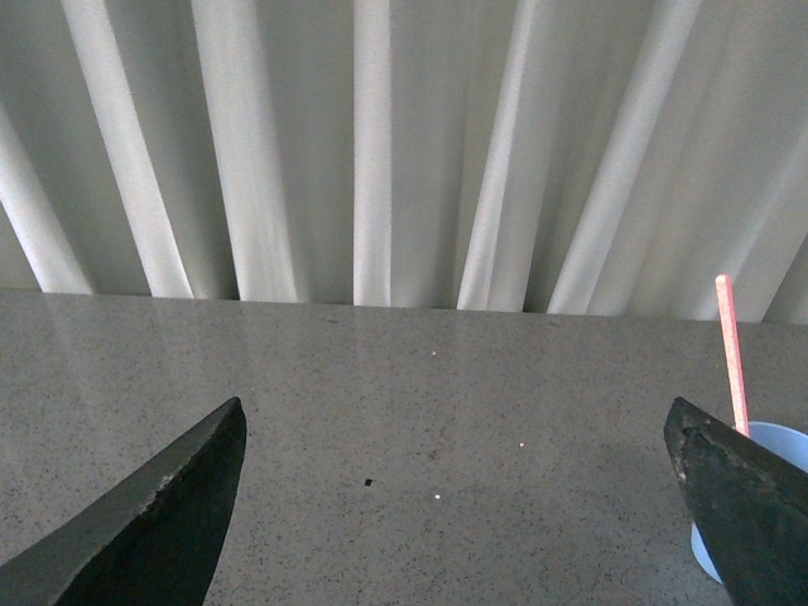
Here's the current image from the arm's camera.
hand-cam up/down offset from the tool axis to the cup at x=787, y=442 (inches): down 7
end effector advance needed to reach the cup at x=787, y=442 (inches): 7
sideways alignment to the cup at x=787, y=442 (inches): right 10
